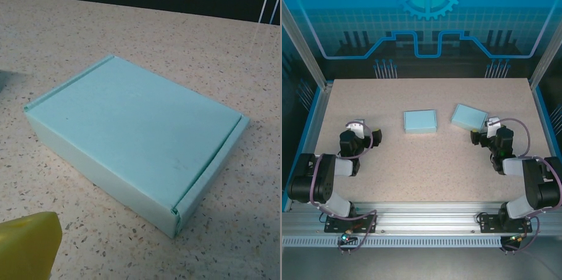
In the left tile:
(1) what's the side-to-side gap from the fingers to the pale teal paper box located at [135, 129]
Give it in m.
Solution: Left 0.032 m.
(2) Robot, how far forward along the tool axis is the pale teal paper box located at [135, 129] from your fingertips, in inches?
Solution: Approx. 3.7 in.
